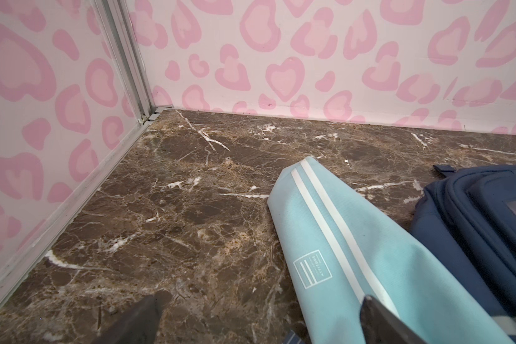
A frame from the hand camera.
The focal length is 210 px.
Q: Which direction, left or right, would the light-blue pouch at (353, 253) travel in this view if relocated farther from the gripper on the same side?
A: right
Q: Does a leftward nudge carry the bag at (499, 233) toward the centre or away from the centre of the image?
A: toward the centre
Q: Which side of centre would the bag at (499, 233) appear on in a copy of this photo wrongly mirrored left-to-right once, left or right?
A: left
